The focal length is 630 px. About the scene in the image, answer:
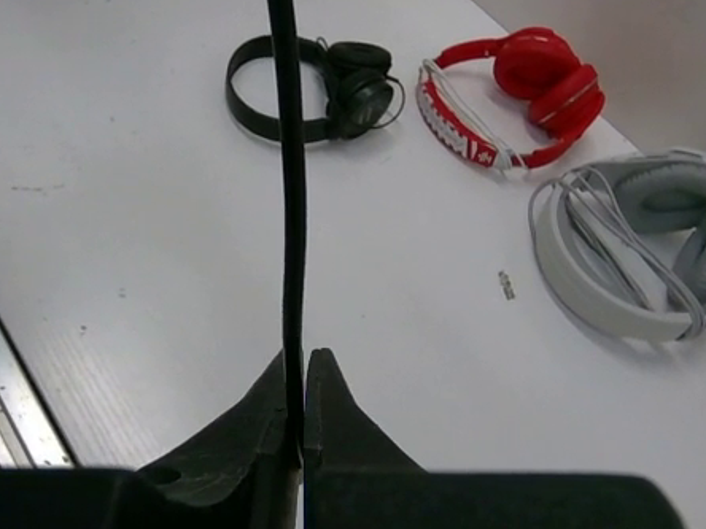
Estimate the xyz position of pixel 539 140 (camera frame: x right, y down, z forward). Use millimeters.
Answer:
(211, -140, 720)

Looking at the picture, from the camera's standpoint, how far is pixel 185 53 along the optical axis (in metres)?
0.650

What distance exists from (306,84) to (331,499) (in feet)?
2.191

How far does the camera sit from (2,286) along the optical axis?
451 mm

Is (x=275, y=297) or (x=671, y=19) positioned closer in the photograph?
(x=275, y=297)

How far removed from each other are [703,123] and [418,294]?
402 millimetres

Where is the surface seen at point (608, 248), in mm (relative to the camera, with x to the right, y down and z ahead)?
(249, -15, 617)

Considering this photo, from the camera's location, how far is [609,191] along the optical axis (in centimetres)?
63.3

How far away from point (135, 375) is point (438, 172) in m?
0.363

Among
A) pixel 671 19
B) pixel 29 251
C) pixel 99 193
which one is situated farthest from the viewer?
pixel 671 19

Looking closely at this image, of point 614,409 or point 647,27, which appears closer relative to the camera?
point 614,409

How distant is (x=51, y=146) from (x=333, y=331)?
294 millimetres

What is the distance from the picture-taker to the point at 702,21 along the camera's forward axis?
66.0cm

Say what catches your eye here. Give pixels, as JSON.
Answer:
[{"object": "thin black cable", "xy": [282, 115]}]

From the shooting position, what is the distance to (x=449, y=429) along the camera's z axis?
481mm

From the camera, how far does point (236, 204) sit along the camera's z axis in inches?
21.77

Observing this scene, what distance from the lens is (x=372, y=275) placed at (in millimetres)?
547

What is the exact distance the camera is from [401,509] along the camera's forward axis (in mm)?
32
